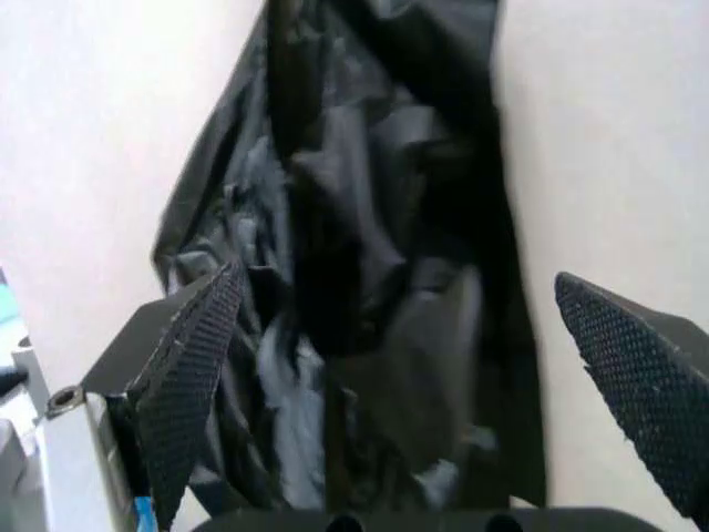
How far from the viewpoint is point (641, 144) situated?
0.828 feet

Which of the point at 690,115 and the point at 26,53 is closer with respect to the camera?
the point at 690,115

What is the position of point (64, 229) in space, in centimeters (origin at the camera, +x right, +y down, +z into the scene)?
(-37.7, -3.8, 46.9)

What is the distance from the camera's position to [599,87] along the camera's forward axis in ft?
0.829

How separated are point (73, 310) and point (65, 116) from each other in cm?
20.5

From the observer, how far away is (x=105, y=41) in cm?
37.8

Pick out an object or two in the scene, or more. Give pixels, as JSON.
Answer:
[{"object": "garbage bag", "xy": [367, 255]}]

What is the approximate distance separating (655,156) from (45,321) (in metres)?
0.735

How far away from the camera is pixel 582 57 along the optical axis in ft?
0.826

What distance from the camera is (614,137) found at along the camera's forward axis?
10.10 inches

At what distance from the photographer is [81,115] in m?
0.413

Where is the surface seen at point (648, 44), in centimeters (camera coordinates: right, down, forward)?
(20.1, -11.3, 23.9)

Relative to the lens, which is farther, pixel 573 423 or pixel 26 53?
pixel 26 53

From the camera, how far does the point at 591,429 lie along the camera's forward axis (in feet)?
1.014

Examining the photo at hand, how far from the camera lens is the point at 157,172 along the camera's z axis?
0.399 meters

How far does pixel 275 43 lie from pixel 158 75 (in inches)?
7.09

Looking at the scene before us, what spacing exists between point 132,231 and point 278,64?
0.924 feet

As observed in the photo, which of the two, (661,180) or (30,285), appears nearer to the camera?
(661,180)
